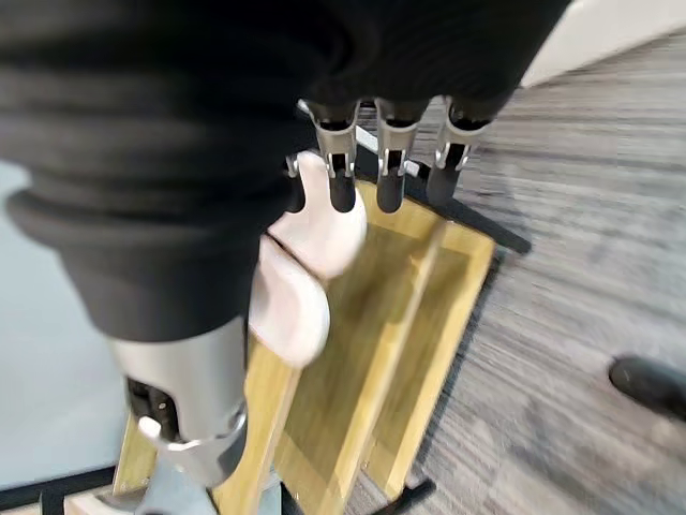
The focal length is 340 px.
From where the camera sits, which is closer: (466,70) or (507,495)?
(466,70)

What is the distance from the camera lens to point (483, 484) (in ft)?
1.90

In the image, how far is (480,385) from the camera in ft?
1.98

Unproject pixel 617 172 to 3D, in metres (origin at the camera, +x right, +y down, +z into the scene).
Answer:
(0.434, -0.155, 0.499)

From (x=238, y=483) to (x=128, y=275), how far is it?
0.40 m

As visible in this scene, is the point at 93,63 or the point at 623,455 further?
the point at 623,455

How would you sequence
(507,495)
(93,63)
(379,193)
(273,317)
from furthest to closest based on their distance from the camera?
(507,495)
(273,317)
(379,193)
(93,63)

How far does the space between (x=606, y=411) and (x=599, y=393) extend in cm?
2.5

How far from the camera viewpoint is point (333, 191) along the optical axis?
0.16 metres

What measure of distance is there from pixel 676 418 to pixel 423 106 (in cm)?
58.0

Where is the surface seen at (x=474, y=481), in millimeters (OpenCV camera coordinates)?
(256, 361, 590)

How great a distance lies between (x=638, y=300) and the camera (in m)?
0.47

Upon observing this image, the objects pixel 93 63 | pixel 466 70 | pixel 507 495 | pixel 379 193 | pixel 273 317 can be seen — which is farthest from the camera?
pixel 507 495

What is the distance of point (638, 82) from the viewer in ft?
1.60

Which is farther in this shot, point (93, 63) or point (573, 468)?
point (573, 468)

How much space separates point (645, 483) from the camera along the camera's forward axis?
439 millimetres

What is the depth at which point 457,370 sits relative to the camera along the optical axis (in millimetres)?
635

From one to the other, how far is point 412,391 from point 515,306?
23.1 centimetres

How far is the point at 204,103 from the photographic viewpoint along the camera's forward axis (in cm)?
4.4

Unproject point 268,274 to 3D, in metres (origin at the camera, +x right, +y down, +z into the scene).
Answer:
(-0.059, -0.001, 0.330)

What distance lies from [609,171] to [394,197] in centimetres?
52.9

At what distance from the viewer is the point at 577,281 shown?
52.2 centimetres

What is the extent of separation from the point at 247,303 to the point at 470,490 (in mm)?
696
